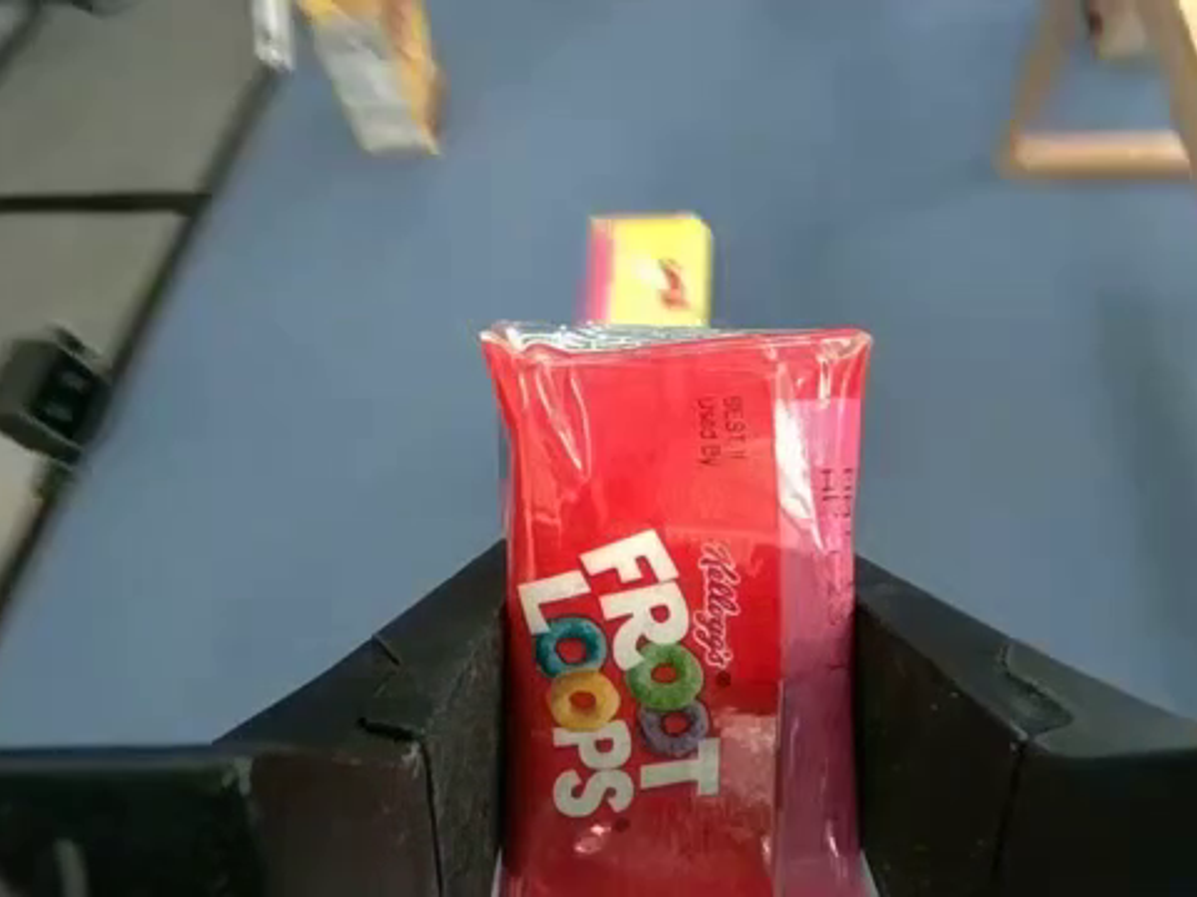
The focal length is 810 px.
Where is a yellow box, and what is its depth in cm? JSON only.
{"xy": [647, 247], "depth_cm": 28.8}
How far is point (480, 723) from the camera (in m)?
0.074
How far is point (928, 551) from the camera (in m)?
0.354
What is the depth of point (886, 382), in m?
0.399
